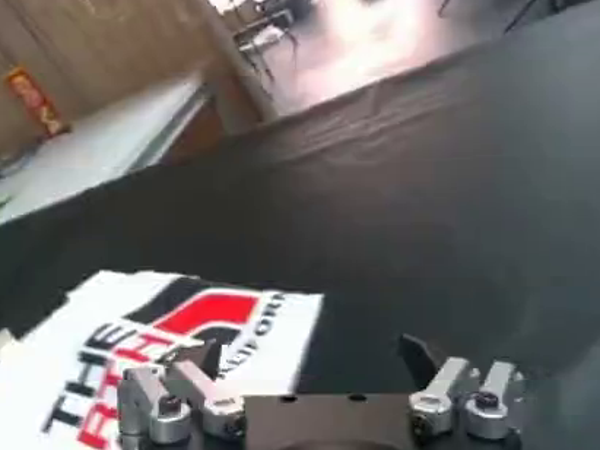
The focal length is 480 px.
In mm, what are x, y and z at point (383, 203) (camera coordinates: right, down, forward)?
(69, -17, 401)

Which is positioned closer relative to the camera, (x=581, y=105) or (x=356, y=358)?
(x=356, y=358)

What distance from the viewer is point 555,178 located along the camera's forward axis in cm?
33.8

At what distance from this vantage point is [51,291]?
524 mm

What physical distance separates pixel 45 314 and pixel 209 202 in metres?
0.210

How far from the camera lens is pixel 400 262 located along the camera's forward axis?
1.095 feet

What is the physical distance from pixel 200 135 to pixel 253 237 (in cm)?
79.0

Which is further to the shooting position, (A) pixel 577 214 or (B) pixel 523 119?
(B) pixel 523 119

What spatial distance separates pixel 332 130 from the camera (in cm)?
56.4

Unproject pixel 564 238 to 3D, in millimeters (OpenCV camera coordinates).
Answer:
(160, 9, 291)

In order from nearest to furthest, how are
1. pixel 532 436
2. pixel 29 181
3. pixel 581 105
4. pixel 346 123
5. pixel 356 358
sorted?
pixel 532 436, pixel 356 358, pixel 581 105, pixel 346 123, pixel 29 181

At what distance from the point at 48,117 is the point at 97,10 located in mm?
396

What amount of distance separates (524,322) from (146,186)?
549 mm

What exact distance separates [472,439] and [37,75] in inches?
68.79

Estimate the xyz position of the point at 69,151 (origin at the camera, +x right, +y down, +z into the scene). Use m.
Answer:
(-0.554, -0.176, 1.129)

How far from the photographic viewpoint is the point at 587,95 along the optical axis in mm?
401

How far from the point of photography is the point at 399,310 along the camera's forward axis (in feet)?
0.978

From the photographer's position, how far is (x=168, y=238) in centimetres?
51.4

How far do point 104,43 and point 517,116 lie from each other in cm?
128.9

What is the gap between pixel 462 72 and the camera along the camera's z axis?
54.1 centimetres

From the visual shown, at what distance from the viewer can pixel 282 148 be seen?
58.2 cm

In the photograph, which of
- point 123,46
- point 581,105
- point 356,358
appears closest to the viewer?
point 356,358

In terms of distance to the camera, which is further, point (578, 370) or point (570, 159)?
point (570, 159)
